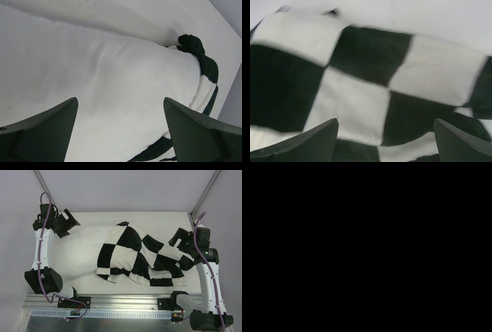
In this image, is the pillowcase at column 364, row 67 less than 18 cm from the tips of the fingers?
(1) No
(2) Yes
(1)
